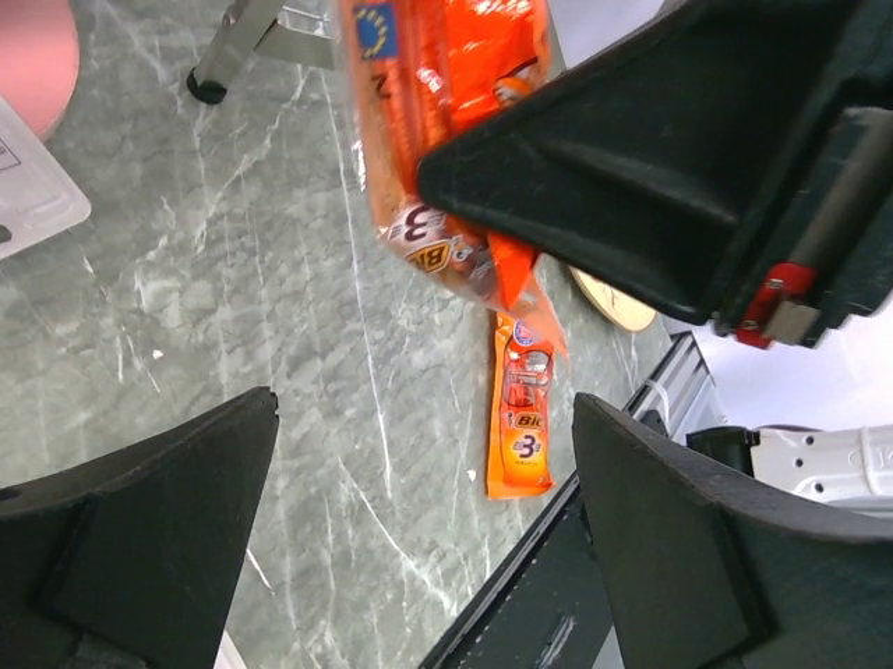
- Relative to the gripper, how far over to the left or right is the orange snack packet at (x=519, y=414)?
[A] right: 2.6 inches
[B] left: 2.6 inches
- [A]
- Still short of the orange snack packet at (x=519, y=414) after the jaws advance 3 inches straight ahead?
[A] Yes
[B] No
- [A]
